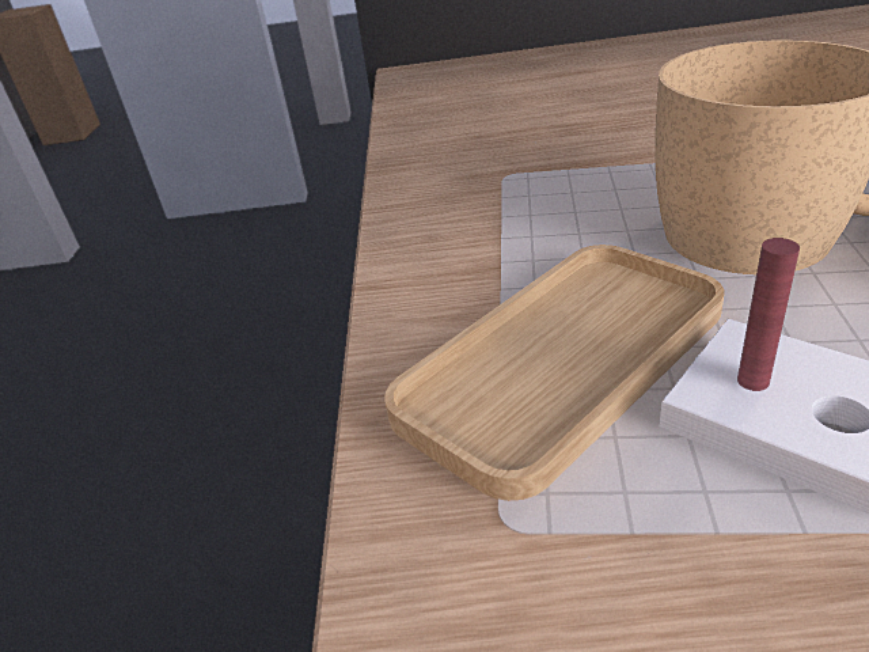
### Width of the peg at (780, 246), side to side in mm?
11

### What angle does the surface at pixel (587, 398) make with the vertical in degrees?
90

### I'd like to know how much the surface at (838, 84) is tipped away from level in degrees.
89

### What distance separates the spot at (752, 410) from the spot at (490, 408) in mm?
94

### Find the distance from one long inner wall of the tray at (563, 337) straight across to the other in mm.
68

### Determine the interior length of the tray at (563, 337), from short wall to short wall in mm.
145

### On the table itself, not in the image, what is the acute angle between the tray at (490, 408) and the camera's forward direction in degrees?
50

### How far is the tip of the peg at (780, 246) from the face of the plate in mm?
56

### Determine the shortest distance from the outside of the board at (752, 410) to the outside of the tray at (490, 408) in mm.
9

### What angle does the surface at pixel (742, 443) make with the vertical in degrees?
0

